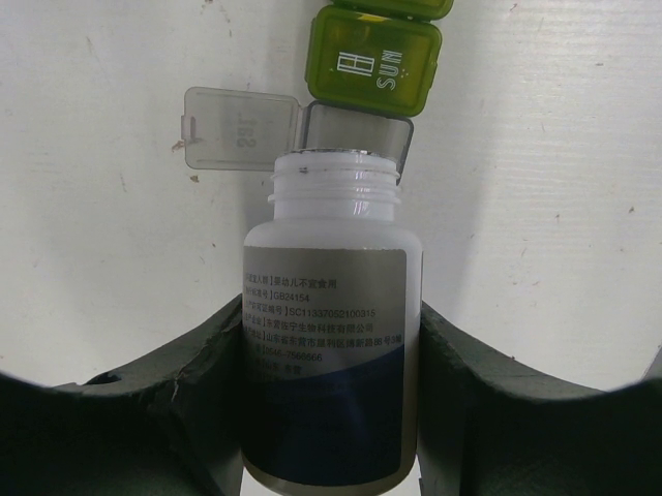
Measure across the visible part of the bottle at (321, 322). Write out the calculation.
Actual span ≈ 4.7 cm
Opposite edges: (243, 322), (419, 323)
Apparent span = √((419 − 243)² + (323 − 322)²) = 176 px
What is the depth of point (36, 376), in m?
0.280
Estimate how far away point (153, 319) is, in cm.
23.6
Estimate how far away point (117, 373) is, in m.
0.075
